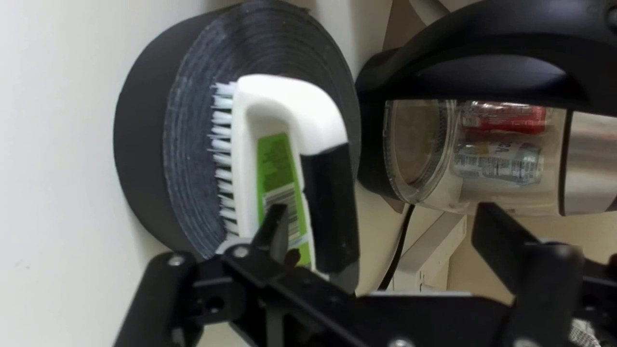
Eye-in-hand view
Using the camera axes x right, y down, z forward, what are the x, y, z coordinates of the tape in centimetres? (-2.5, -6.8, 17.5)
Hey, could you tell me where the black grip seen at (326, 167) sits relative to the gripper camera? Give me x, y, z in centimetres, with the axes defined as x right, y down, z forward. (0.6, -0.3, 13.4)
